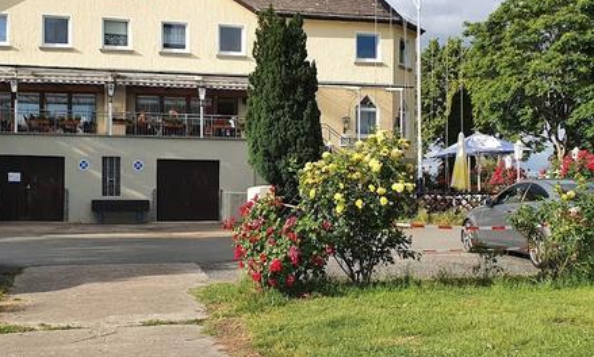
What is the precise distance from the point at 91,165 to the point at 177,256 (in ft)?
48.1

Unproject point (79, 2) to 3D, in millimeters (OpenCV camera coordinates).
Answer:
(-8847, -7176, 33709)

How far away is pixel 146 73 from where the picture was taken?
32280mm

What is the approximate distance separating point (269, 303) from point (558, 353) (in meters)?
4.13

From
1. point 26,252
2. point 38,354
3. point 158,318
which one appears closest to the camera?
point 38,354

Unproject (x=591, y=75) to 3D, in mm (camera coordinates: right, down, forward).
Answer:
(12992, -4562, 35555)

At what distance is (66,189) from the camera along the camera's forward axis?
30.4m

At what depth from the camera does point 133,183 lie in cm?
3076

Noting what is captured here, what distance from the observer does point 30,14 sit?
33363 millimetres

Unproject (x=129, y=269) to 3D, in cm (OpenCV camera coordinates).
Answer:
(-289, 158, 1419)

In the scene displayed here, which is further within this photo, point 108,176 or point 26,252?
point 108,176

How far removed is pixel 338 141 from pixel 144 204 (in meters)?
8.89

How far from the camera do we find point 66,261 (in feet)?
51.6

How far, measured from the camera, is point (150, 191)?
3094cm

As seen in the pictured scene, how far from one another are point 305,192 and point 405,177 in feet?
4.27

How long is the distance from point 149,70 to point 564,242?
25.2 metres

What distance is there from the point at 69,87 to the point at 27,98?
184 centimetres

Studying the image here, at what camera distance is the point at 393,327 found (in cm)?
774

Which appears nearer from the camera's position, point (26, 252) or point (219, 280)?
point (219, 280)

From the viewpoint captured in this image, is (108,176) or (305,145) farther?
(108,176)

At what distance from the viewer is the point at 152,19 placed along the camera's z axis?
3427 cm

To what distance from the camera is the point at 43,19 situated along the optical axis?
33.6 meters

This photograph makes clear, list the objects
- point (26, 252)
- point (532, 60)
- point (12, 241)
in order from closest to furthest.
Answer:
point (26, 252) → point (12, 241) → point (532, 60)
